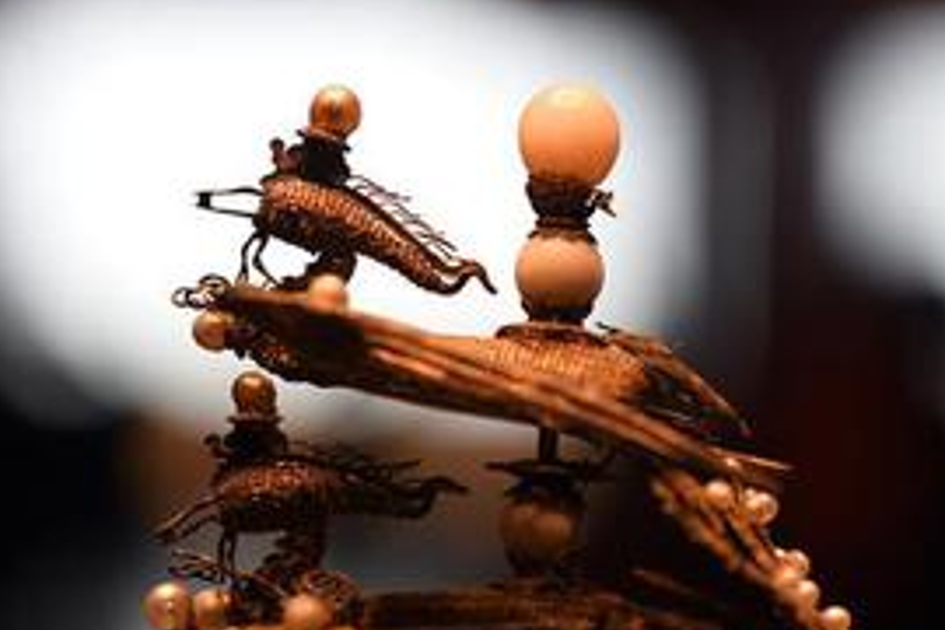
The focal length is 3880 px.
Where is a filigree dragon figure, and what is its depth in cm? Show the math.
Location: (337, 211)
Endpoints: (204, 190), (491, 292)
Apparent size = sqrt((491 - 204)^2 + (292 - 190)^2) = 305 px
True size: about 4.2 cm
Depth = focal length * true size / apparent size = 3880 * 4.2 / 305 = 53.4 cm
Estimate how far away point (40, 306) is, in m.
0.70
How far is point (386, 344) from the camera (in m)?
0.49
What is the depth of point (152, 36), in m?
0.70
